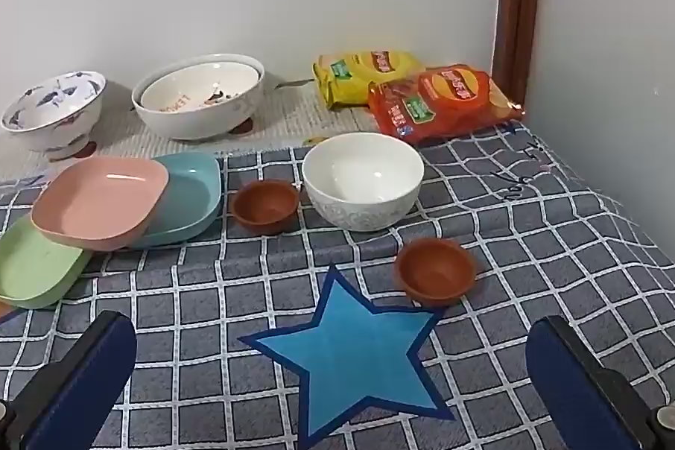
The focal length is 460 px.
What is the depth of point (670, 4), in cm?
41.9
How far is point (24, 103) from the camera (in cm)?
61.6
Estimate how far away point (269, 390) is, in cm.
32.8
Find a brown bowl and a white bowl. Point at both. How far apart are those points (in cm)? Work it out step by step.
Brown bowl: at (432, 270), depth ≈ 41.0 cm
White bowl: at (361, 179), depth ≈ 50.2 cm
Difference across the image ≈ 10.3 cm
Depth difference = 50.2 - 41.0 = 9.2 cm
Distance = √(difference across the image² + depth difference²) = √(10.3² + 9.2²) = 13.8 cm
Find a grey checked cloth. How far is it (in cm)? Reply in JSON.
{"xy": [196, 442], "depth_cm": 28.9}
